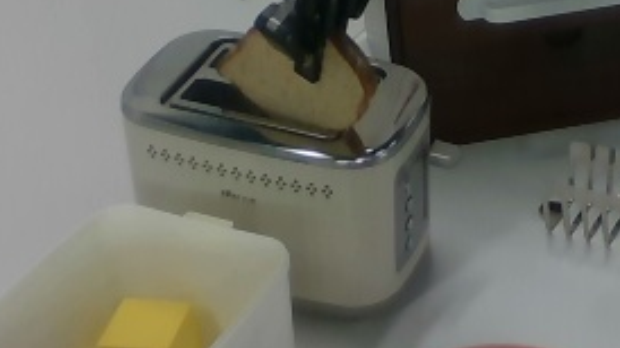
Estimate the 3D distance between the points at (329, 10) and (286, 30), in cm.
4.0
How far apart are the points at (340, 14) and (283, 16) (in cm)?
7.2
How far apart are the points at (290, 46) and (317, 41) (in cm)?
3.9
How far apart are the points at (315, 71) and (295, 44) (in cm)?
6.7
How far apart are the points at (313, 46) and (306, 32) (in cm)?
1.3
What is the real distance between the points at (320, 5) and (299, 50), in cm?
3.8
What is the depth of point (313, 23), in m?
1.013
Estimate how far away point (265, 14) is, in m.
0.977
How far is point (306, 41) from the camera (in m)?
1.022
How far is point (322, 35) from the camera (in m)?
1.013
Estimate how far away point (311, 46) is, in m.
1.029
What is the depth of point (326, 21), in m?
1.005
